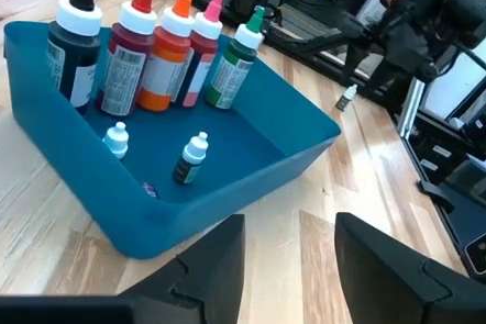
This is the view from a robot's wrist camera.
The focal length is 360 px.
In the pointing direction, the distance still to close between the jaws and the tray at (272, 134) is 32.4 centimeters.
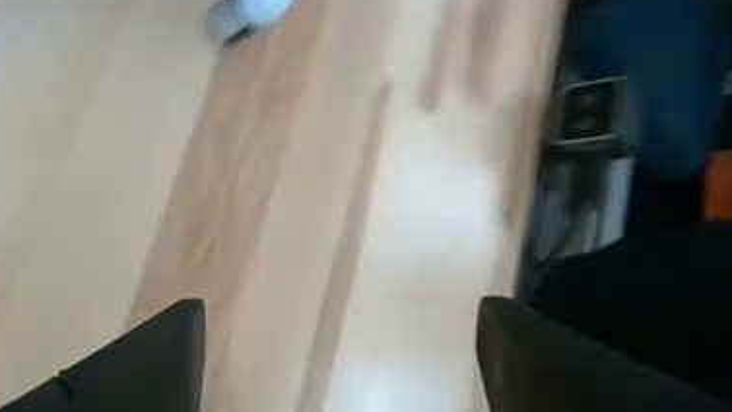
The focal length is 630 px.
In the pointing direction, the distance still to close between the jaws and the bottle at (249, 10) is 17.5 centimeters.
